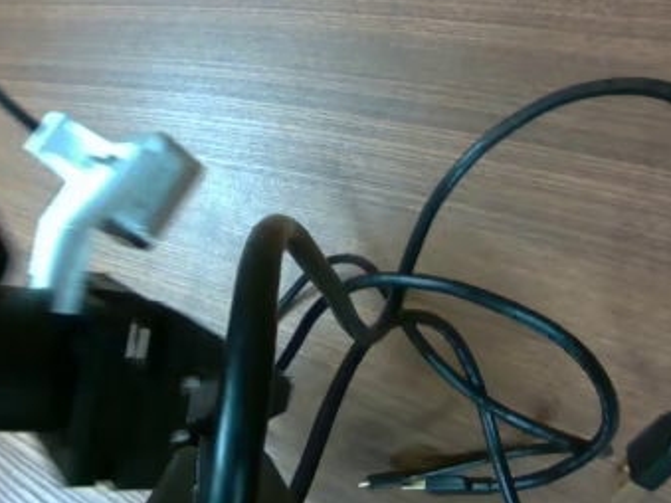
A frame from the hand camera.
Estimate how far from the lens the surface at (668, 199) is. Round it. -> around 35 centimeters
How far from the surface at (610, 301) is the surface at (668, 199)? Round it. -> around 6 centimeters
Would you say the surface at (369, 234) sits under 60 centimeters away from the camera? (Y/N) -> Y
